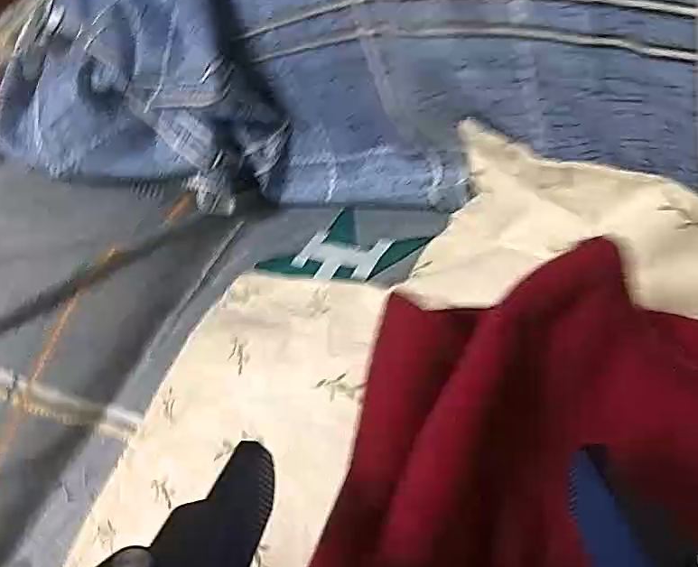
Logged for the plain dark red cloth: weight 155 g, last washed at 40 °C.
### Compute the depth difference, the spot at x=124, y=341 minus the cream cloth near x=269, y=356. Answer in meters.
approximately 0.068 metres

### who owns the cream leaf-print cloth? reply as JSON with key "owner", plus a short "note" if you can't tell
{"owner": null, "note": "can't tell from the photo"}

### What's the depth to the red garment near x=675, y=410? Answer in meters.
approximately 0.131 metres

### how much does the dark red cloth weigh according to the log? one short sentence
The dark red cloth weighs 155 g.

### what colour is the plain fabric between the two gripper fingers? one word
Red

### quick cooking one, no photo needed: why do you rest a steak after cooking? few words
So it keeps its juices

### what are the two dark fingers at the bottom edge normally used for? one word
Gripping

